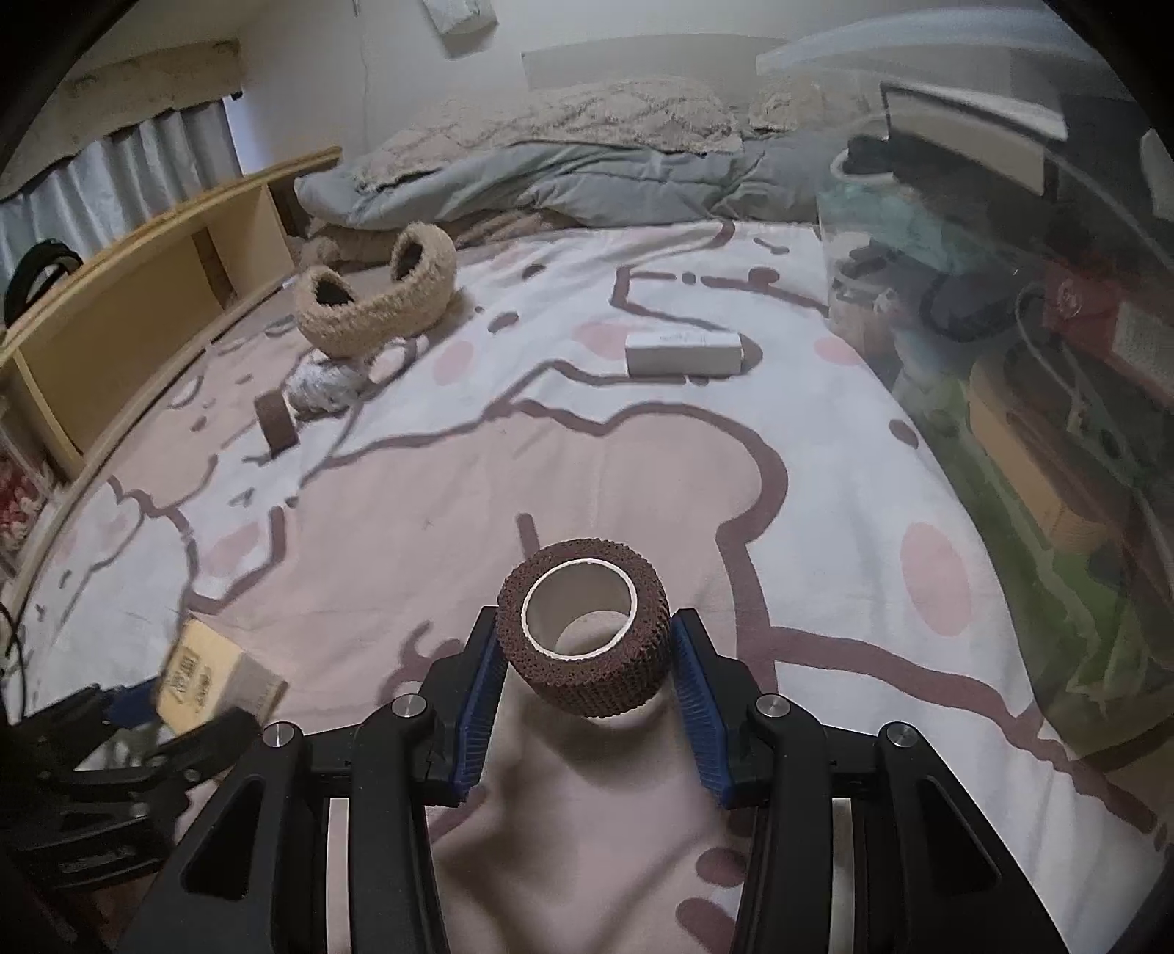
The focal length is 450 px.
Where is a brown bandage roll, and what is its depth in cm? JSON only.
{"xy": [569, 581], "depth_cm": 11.6}
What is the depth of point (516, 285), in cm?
35.0
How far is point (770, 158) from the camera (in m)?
0.484
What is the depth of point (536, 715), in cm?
12.6
